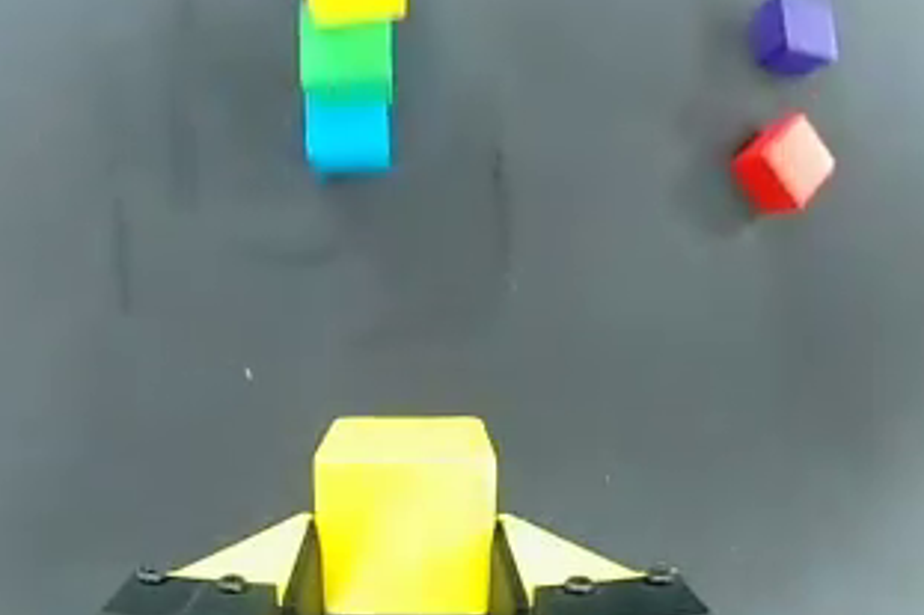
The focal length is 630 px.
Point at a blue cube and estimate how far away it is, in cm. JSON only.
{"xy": [346, 132], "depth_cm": 22.4}
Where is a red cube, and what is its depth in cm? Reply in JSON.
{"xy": [779, 170], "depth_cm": 22.3}
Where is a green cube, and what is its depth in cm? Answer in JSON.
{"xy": [346, 57], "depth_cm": 19.6}
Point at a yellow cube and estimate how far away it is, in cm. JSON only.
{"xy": [378, 568], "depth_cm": 9.7}
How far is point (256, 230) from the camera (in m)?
0.254
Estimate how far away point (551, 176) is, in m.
0.253
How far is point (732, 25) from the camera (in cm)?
25.4
